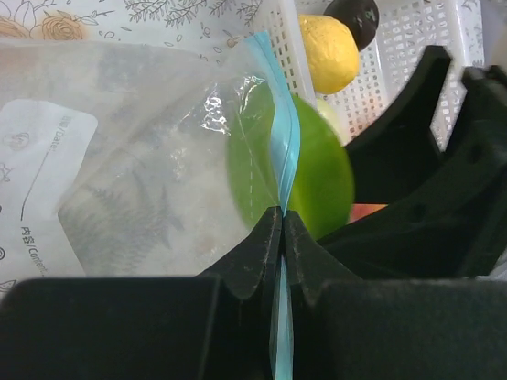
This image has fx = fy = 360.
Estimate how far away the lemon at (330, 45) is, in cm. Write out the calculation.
True size ≈ 7.2 cm
Edge pixels: (324, 16), (340, 90)
Apparent size = sqrt((340 - 324)^2 + (90 - 16)^2) = 76 px
Depth = focal length * true size / apparent size = 360 * 7.2 / 76 = 34.1 cm
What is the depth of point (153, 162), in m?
0.315
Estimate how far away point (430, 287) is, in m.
0.033
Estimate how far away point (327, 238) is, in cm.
17.5
